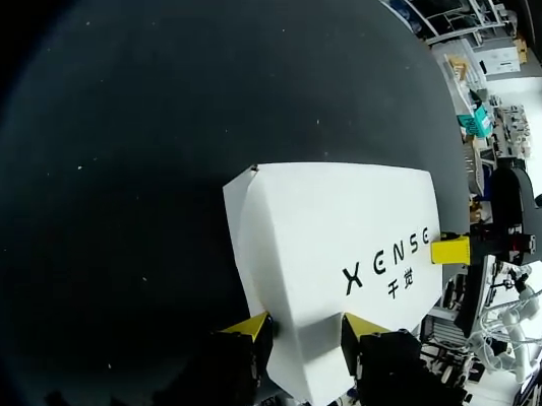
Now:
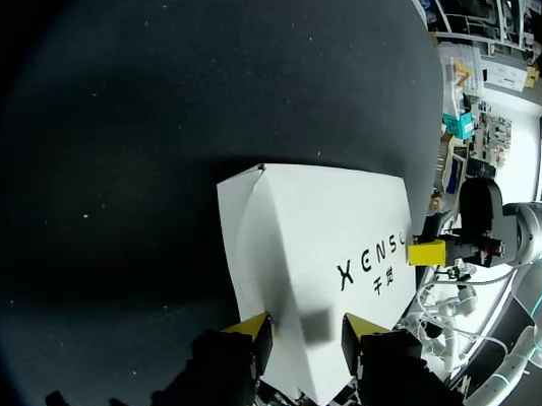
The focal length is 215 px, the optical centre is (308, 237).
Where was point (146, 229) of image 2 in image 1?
[133, 190]
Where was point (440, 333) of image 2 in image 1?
[507, 346]
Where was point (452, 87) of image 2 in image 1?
[456, 84]
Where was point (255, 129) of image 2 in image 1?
[242, 101]
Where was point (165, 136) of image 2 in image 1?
[156, 109]
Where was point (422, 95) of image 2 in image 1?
[423, 84]
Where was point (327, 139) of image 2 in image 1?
[326, 112]
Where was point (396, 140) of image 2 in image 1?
[408, 123]
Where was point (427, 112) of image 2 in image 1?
[435, 101]
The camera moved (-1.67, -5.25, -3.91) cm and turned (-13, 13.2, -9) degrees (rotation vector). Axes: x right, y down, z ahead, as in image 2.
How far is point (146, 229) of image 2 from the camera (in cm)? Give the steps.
Same point in image 1: (133, 190)
Lens distortion: too large to triangulate
Depth ≈ 9.1 cm
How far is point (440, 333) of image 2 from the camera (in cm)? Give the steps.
Same point in image 1: (507, 346)
Lens distortion: too large to triangulate
Depth ≈ 146.0 cm
